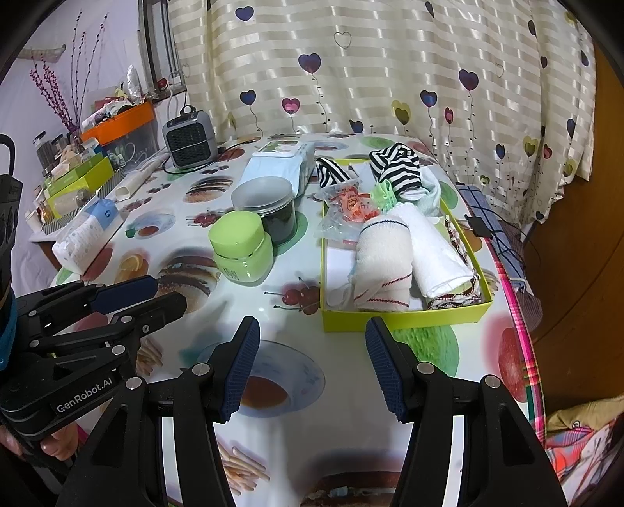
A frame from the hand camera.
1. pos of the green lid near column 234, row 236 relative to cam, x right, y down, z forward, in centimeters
(-6.6, -2.1, 20.1)
